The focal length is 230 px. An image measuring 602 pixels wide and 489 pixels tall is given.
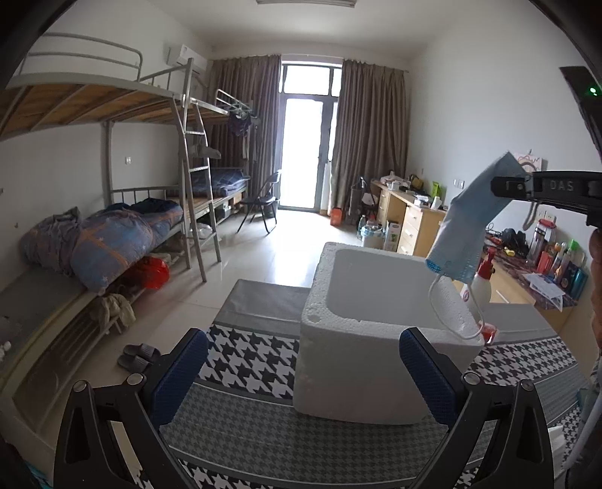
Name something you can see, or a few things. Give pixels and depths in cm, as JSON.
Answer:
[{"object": "houndstooth cloth", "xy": [248, 357], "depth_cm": 32.3}, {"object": "red-capped spray bottle", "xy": [480, 280], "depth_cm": 30.2}, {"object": "white foam box", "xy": [376, 338], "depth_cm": 16.5}, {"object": "blue face mask", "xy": [468, 225], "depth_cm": 17.1}, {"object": "counter", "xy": [263, 296], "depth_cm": 46.5}]

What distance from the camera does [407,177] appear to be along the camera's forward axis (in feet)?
10.47

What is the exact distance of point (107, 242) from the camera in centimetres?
80.2

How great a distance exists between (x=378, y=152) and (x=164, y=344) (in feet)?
12.10

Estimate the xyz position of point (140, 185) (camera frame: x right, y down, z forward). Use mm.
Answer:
(-1936, -915, 2158)

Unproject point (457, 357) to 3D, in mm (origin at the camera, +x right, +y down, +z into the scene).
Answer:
(138, 86, 160)

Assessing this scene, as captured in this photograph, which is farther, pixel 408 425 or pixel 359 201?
pixel 359 201

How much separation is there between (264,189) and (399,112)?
2510mm

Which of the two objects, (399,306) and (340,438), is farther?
(399,306)

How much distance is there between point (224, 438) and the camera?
0.658 feet

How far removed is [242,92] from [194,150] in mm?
2167

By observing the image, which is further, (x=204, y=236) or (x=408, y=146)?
(x=408, y=146)

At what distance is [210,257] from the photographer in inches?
84.83

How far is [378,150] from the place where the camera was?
324.6 cm

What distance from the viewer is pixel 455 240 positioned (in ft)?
0.57

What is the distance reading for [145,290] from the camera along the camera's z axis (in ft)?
5.05

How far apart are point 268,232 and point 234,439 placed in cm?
278.4

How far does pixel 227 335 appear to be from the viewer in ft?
1.17
